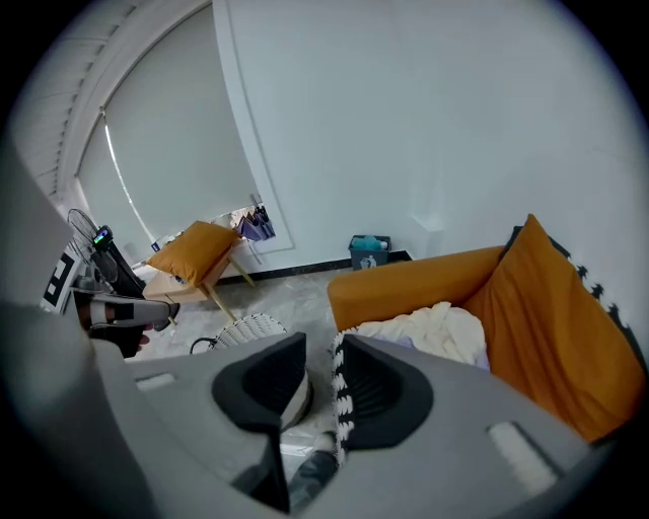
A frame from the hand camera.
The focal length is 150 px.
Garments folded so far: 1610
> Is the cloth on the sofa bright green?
No, it's cream.
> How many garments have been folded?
1610 garments
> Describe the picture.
A fisheye view of a pale-walled room shows an orange sofa with a cream cloth on it, a wooden-legged seat with an orange cushion, a small dark bin by the wall, and black gripper jaws in the foreground.
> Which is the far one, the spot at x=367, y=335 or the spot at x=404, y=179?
the spot at x=404, y=179
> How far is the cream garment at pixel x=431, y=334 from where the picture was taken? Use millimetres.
320 mm
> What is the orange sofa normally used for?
It is normally used for sitting or lounging on.
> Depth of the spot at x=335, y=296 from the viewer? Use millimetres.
397 mm
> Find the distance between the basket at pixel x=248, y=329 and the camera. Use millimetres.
548 mm
